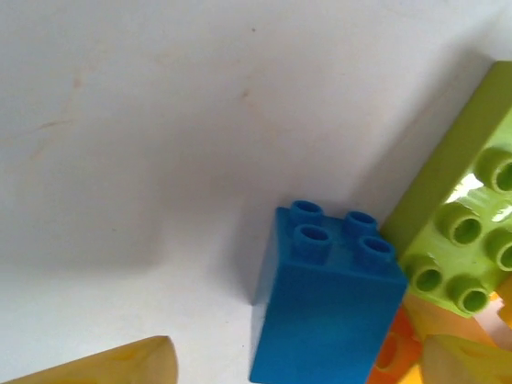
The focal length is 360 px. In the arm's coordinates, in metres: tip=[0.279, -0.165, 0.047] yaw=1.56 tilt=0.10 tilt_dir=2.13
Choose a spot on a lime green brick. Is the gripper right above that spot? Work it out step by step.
Lime green brick: at (503, 176)
Spot straight below the gripper: (298, 354)
Error right in the picture ≈ 0.053 m
Error up in the picture ≈ 0.044 m
Picture right, in the arm's axes = (cos(yaw), sin(yaw)) = (cos(1.56), sin(1.56)) = (0.011, 1.000)
Picture up, in the arm's axes = (-sin(yaw), cos(yaw)) = (-1.000, 0.011)
Move = error right * picture right + error up * picture up = 0.053 * (0.011, 1.000) + 0.044 * (-1.000, 0.011) = (-0.043, 0.053) m
Target = tip + move = (0.279, -0.165) + (-0.043, 0.053) = (0.236, -0.112) m
Distance to move = sqrt((-0.043)^2 + 0.053^2) = 0.068 m
Lined up (within 0.02 m)? 0.068 >= 0.02, so no
